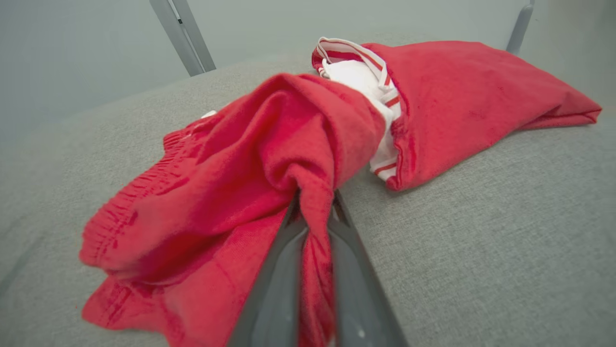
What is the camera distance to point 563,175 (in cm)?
15.3

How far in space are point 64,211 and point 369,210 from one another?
0.252 m

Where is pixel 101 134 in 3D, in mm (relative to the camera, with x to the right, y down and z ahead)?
(-242, -44, 273)

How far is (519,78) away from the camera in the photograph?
200 mm

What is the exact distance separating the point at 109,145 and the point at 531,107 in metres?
0.396

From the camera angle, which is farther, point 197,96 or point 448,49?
point 197,96

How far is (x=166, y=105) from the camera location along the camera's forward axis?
297mm

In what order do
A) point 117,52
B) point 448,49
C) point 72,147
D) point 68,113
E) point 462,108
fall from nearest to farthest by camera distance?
point 462,108, point 448,49, point 72,147, point 117,52, point 68,113

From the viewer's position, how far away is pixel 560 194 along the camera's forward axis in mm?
144

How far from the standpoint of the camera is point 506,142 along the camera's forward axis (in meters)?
0.179

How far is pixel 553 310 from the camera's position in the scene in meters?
0.108

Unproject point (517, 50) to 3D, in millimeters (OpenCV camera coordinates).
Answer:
(724, -417, 789)

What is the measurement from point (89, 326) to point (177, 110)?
21.9cm

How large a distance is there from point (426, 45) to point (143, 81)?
2.251 ft

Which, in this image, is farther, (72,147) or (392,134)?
(72,147)

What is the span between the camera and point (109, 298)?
0.428ft

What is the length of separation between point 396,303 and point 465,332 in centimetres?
3.3

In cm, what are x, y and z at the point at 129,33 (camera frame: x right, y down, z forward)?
(-42.1, -32.7, 54.6)

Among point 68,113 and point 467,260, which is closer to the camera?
point 467,260

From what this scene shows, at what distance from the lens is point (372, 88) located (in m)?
0.181

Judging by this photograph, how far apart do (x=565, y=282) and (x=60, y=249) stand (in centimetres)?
32.2

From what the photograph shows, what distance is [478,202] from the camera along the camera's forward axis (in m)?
0.149

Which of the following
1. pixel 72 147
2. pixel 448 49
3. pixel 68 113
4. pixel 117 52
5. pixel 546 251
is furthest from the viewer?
pixel 68 113
